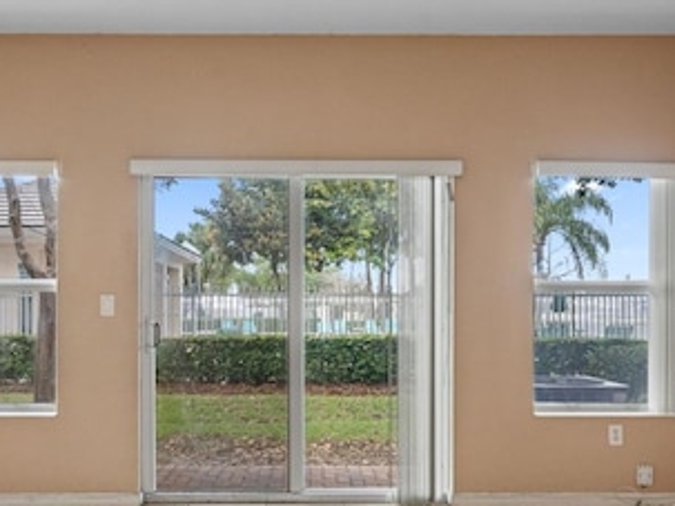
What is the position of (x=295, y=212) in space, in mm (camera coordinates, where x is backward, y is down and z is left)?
(-4409, -225, 254)

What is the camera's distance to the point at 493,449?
4286mm

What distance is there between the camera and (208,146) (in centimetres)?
432

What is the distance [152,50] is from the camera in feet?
14.3

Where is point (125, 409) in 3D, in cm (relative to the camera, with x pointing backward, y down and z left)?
(-418, 90, 122)

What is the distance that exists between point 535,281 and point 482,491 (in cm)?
125

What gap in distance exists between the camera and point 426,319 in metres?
4.31

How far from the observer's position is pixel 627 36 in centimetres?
451

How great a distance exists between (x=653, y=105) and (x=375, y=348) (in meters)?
2.11

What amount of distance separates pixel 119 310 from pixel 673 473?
332cm

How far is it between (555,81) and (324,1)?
4.73 feet

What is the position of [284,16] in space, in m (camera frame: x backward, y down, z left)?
(-4.15, -1.26, 0.30)

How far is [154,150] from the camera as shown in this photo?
4.30 meters

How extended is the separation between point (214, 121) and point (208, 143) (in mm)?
132

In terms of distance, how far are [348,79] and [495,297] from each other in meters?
1.51

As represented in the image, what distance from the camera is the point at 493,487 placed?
14.0 ft

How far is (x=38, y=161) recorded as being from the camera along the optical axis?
4224 mm

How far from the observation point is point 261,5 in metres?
3.99
